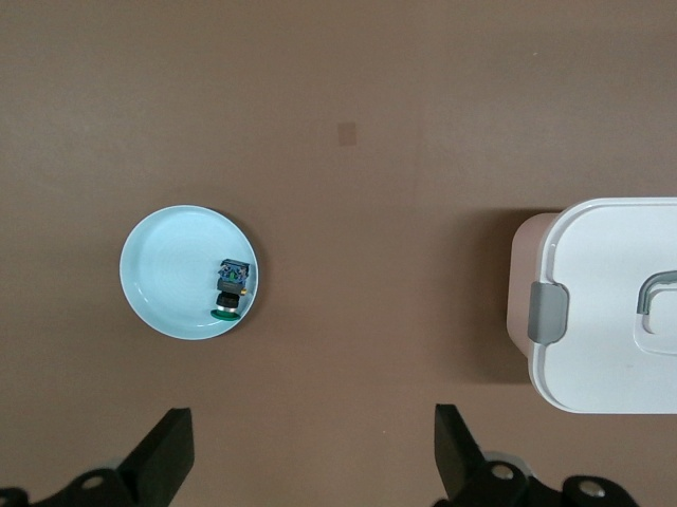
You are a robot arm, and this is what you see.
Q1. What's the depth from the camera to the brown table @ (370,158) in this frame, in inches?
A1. ~21.4 inches

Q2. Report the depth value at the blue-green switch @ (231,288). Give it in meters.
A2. ~0.540 meters

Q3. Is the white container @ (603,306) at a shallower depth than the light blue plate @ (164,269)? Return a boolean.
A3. true

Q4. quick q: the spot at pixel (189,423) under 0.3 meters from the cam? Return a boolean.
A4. true

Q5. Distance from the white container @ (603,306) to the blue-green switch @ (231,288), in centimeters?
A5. ~43.4 centimeters

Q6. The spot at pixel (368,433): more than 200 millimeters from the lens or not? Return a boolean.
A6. true

